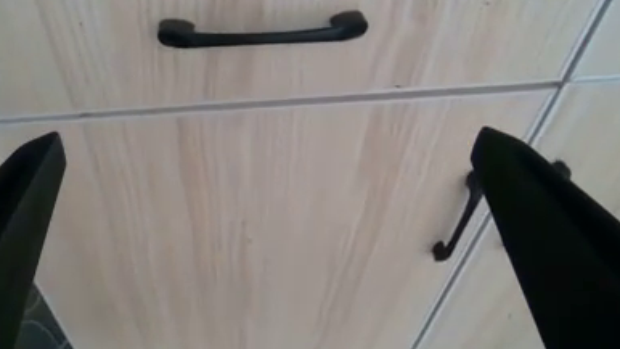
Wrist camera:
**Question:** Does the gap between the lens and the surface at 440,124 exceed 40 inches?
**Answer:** no

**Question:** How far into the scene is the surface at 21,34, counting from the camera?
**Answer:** 30.6 centimetres

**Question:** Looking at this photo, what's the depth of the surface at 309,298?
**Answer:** 73.7 centimetres

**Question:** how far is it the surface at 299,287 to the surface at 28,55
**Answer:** 47.4 centimetres

